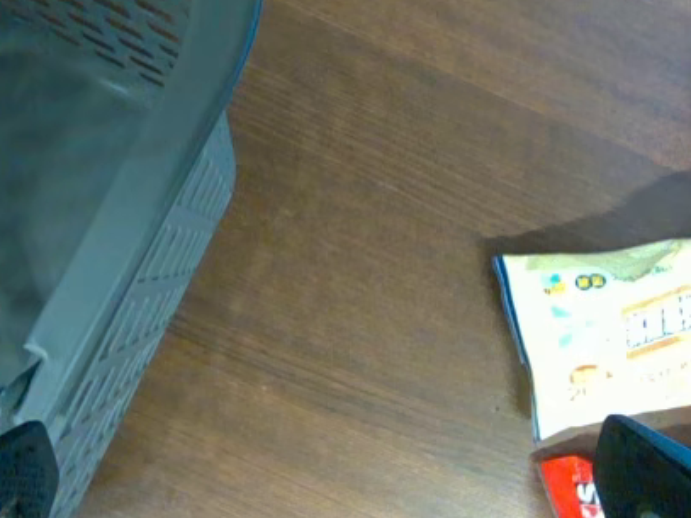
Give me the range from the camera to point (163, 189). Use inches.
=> Looks like 5.5 inches.
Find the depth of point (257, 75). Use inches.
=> About 16.8 inches from the camera.
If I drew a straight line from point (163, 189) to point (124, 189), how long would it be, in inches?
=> Roughly 0.4 inches in a straight line.
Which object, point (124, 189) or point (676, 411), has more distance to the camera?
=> Point (676, 411) is deeper.
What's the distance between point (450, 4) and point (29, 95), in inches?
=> My estimate is 12.9 inches.
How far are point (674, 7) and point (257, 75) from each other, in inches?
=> Somewhere around 13.1 inches.
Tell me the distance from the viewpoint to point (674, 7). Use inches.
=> Point (674, 7) sits about 17.2 inches away.
